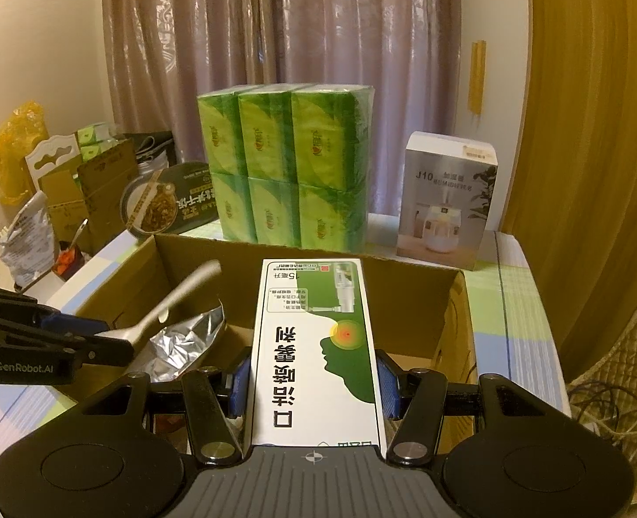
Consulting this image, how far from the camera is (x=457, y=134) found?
3.688 ft

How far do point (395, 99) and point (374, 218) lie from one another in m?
0.857

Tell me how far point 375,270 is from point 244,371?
20.5 cm

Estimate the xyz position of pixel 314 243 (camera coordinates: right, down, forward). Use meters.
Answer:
(-0.007, -0.024, 0.499)

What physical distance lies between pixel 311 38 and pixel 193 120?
0.727 m

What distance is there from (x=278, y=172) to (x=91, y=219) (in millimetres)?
979

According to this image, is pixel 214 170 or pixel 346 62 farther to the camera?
pixel 346 62

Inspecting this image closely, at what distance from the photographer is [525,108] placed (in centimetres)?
45.2

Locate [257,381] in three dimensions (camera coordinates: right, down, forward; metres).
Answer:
(-0.023, 0.046, 0.116)

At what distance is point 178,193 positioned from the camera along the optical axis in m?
0.578

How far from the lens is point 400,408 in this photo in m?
0.095

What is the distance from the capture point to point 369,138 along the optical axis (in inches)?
16.90

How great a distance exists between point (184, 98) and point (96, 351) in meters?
1.650

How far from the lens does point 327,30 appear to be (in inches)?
45.73

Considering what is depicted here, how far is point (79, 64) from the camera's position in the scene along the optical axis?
1.276 meters

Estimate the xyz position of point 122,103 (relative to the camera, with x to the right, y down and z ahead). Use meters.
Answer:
(-1.146, -0.934, 1.534)

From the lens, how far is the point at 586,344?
0.658 metres

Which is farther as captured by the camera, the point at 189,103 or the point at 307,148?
the point at 189,103

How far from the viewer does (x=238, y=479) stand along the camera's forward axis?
0.154 ft

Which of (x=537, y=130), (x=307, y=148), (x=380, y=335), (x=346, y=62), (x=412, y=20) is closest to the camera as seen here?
(x=380, y=335)

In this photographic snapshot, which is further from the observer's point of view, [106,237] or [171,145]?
[171,145]

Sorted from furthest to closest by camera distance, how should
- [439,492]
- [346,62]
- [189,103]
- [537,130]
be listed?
[189,103], [346,62], [537,130], [439,492]

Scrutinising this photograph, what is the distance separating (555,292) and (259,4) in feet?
4.847
